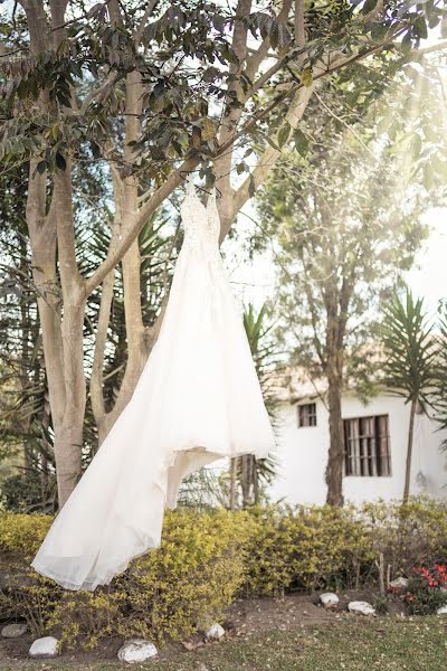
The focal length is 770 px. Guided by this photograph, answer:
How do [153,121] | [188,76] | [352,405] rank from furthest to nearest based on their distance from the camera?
[352,405], [188,76], [153,121]

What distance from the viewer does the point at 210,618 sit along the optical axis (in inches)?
204

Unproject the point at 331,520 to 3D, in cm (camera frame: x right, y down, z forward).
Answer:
(93, 160, 666)

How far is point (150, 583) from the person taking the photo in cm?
476

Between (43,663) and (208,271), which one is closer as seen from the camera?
(208,271)

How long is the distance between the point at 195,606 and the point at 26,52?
3.82 m

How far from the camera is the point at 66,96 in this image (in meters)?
4.05

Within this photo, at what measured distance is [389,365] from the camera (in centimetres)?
989

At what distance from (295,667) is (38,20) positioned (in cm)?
416

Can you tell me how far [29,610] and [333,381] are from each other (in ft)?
22.7

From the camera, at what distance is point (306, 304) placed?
11.6m

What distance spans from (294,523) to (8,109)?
401 centimetres

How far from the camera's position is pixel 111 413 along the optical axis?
17.9ft

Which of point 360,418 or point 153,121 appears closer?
point 153,121

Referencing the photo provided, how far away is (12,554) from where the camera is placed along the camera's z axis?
514 centimetres

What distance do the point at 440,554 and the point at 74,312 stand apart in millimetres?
3987

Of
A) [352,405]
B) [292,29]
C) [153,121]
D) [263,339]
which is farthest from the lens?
[352,405]

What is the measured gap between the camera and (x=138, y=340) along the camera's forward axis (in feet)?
17.3

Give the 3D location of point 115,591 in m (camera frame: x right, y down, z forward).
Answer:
(-0.67, 1.60, 4.81)

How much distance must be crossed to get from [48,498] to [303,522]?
2.24 m

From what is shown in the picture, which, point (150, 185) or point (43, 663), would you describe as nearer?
point (43, 663)

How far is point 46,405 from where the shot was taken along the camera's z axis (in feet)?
23.1

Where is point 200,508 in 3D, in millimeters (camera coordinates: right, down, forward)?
(-206, 1556, 6938)
